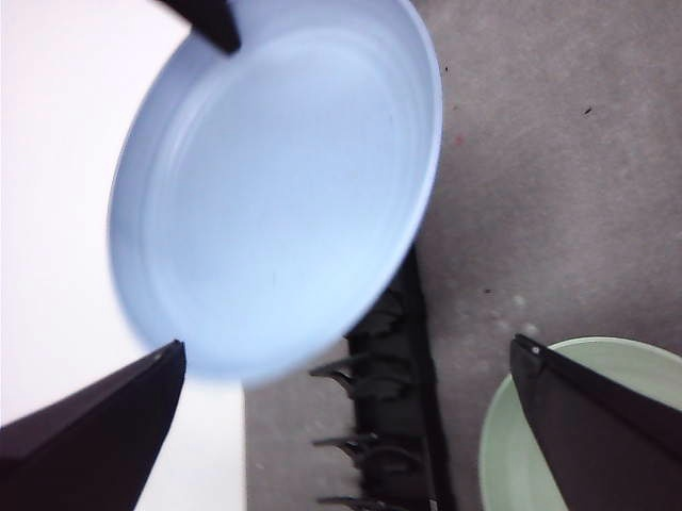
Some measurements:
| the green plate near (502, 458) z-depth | 37.2 cm |
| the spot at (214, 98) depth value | 30.6 cm |
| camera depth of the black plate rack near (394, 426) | 47.3 cm |
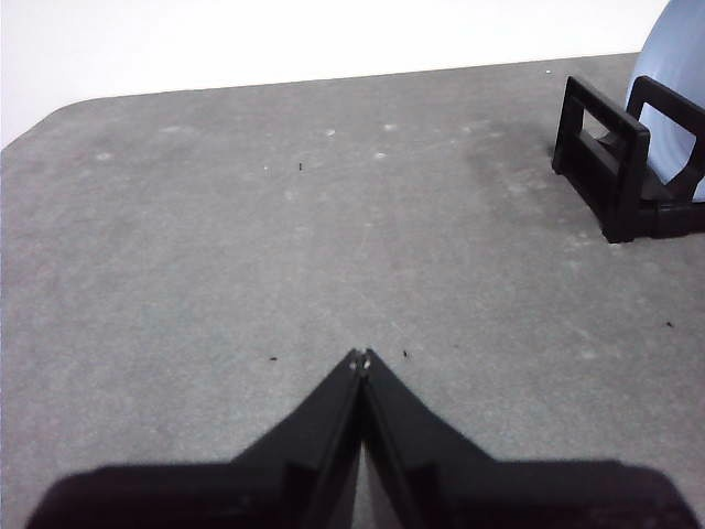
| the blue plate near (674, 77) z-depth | 38.5 cm |
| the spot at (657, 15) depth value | 66.6 cm |
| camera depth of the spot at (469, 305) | 29.6 cm |
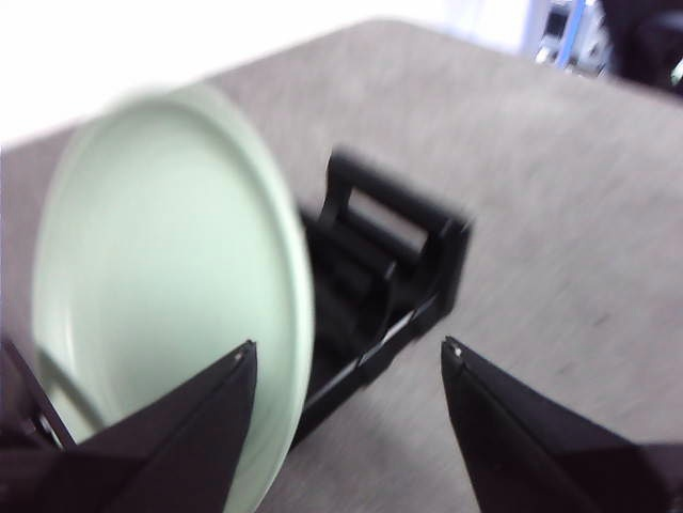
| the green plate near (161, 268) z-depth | 23.4 cm |
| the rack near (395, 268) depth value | 26.8 cm |
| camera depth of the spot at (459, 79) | 61.5 cm |
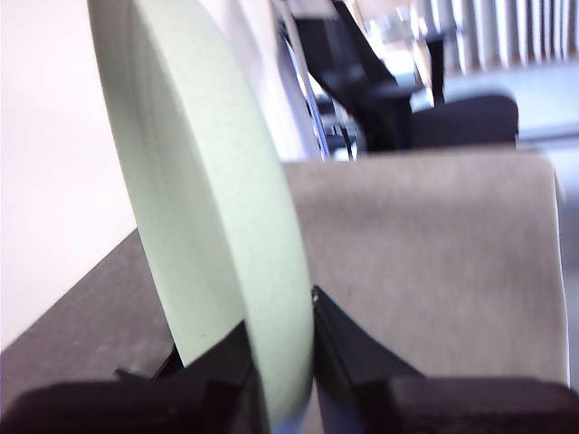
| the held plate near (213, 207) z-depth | 7.6 cm |
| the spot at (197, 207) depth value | 17.1 cm |
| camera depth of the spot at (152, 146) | 17.9 cm |
